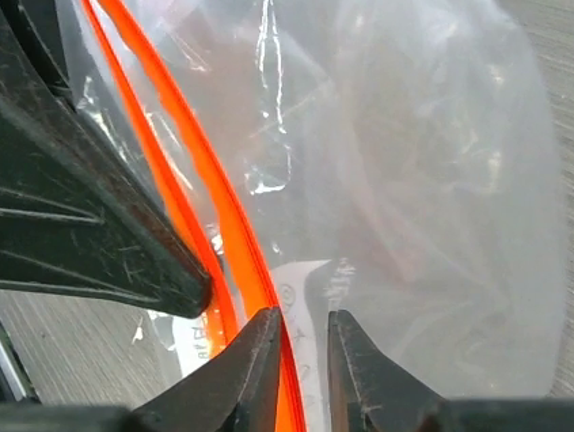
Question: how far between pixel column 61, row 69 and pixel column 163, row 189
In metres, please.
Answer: 0.041 m

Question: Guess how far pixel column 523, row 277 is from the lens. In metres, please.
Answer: 0.343 m

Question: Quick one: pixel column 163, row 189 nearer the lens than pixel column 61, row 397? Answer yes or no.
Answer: yes

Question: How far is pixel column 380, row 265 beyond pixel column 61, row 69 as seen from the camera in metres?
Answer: 0.236 m

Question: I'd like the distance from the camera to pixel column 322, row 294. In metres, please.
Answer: 0.392 m

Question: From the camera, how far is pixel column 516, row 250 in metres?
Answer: 0.355 m

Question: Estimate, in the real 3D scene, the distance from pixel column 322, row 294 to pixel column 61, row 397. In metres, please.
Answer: 0.238 m

